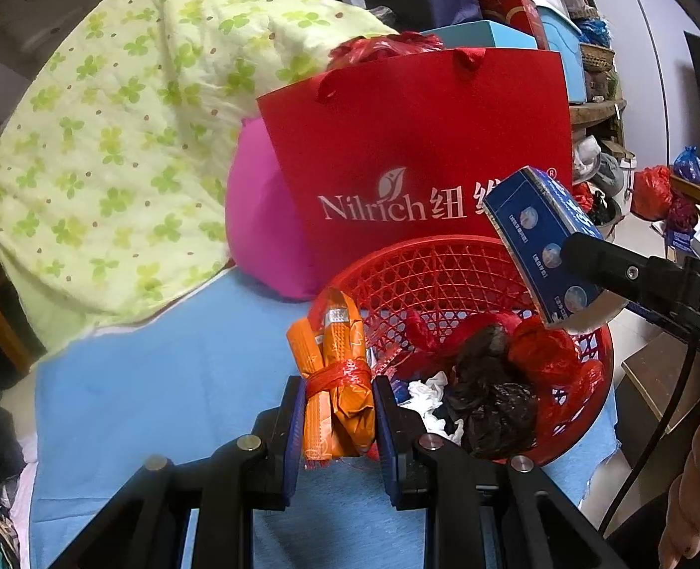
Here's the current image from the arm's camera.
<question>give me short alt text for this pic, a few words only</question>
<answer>gripper holding orange packets near a red basket</answer>
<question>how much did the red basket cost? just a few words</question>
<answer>can't tell from a photo</answer>
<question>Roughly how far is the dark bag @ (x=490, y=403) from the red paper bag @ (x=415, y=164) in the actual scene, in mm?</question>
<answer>219mm</answer>
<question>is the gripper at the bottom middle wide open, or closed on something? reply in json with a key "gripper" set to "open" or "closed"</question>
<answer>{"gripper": "closed"}</answer>
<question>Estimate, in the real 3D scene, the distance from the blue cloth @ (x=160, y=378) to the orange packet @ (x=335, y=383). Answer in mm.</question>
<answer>489mm</answer>
